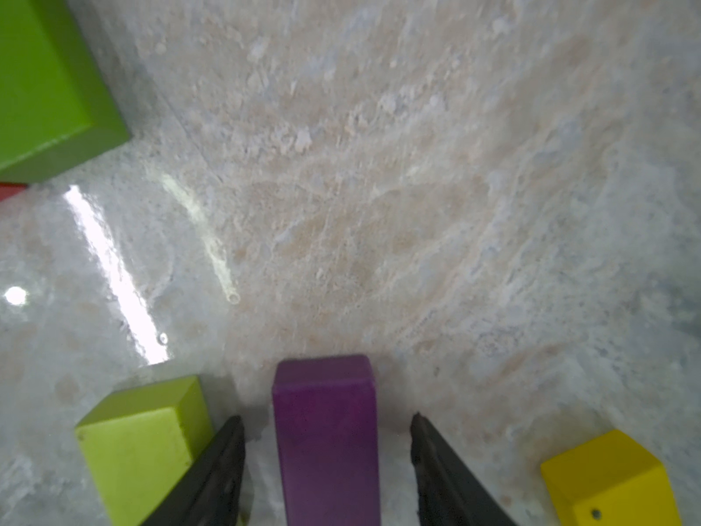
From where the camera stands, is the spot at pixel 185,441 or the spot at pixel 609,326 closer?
the spot at pixel 185,441

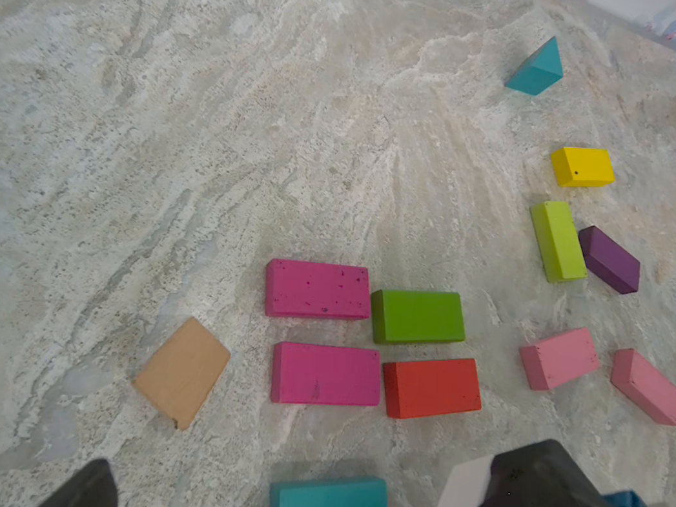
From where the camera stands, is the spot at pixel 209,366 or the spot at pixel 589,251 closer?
the spot at pixel 209,366

